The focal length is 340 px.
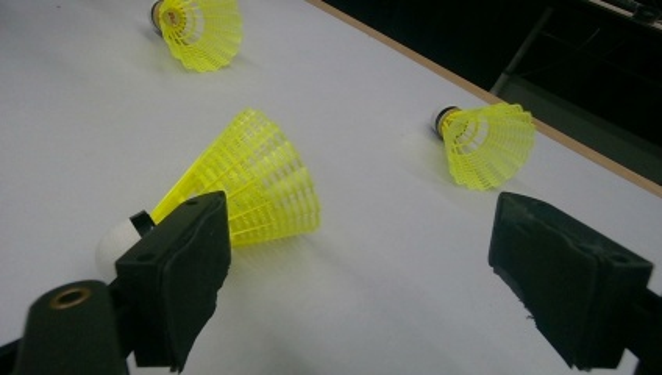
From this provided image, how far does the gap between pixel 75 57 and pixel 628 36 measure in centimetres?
114.3

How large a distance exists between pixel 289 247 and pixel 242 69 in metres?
0.18

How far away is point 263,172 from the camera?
132 millimetres

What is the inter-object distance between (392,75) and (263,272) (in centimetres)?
27.7

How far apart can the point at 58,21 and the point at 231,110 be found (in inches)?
6.28

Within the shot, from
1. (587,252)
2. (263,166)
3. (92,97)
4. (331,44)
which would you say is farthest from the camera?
(331,44)

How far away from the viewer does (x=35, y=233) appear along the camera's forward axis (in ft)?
0.45

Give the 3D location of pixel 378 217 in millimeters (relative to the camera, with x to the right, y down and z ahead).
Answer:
(28, 18, 200)

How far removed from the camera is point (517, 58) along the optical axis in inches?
55.91

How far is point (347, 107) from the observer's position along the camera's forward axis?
0.29 m

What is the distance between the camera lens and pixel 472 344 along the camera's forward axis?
0.513ft

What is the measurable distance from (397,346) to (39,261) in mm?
148

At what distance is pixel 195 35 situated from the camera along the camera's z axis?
26.6 centimetres

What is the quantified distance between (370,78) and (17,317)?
1.026 feet

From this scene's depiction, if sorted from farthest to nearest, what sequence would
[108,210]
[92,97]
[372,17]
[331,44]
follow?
[372,17]
[331,44]
[92,97]
[108,210]

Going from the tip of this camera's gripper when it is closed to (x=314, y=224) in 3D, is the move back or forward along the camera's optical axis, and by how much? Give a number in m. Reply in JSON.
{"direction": "forward", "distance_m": 0.036}

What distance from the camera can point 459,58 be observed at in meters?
1.55

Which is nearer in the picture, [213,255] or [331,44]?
[213,255]

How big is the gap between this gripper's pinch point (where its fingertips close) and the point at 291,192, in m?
0.03

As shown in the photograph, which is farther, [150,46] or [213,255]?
[150,46]

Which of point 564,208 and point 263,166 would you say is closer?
point 263,166

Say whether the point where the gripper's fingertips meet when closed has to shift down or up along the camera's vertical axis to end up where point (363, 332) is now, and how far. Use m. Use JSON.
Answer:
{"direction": "down", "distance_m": 0.056}

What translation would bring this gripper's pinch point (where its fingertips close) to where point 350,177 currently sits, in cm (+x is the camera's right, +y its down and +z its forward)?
(0.4, -1.3, 10.7)

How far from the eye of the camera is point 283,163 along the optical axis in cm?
13.1

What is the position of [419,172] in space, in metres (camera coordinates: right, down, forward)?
(0.064, -0.011, 0.245)

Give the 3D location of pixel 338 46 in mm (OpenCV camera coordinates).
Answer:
(9, -159, 382)

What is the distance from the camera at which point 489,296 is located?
18.0cm
